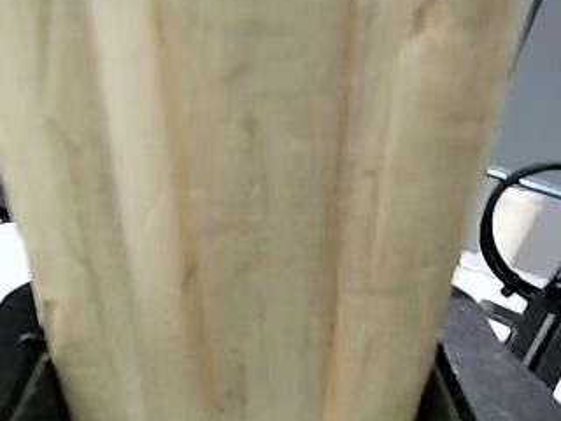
Q1. please estimate depth for the surface at (104,267)
Round it. Reply in plain English.
A1. The camera is 5 cm from the surface at (104,267).

Q2. Has the surface at (274,90) got more than 9 cm of space between it and the camera? Reply YES or NO.
A2. NO

Q3. What is the distance between the camera and the surface at (297,25)? Round it. Reply in plain English.
A3. Looks like 4 cm.

Q4. Let me know the depth of the surface at (74,197). Round it. Reply in plain English.
A4. Its depth is about 5 cm.

Q5. Camera-to-surface at (365,128) range? Round it. Reply in plain English.
A5. About 5 cm.

Q6. distance from camera to the surface at (90,400)? Round it. Reply in plain English.
A6. Estimated at 6 cm.

Q7. Looking at this photo, what's the depth of the surface at (21,356)? Round it. Reply in plain English.
A7. That's 6 cm.

